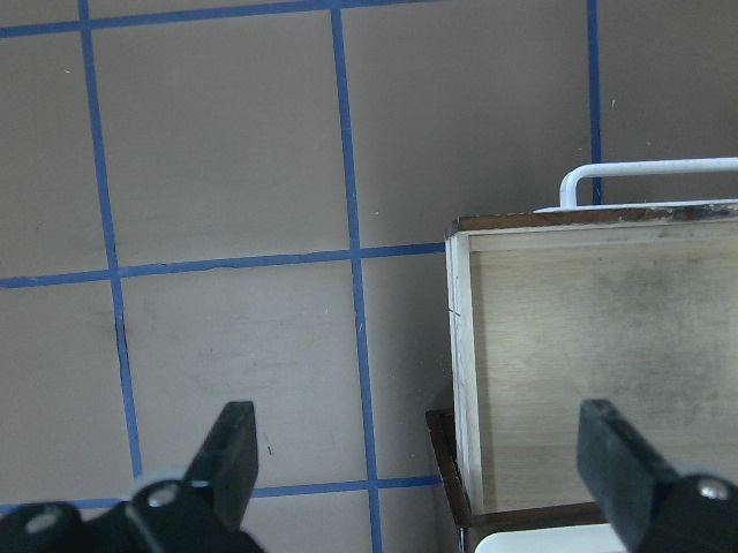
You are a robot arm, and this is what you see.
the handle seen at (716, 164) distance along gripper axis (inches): 9.5
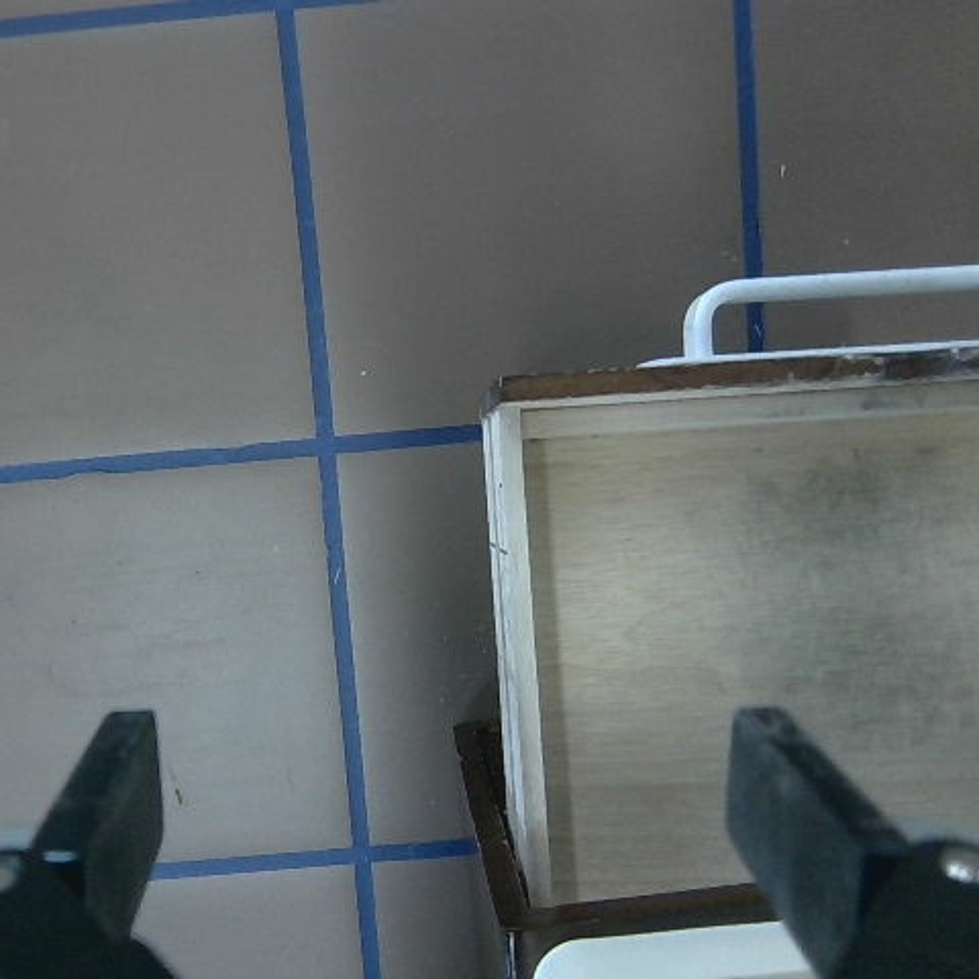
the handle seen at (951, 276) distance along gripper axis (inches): 9.4
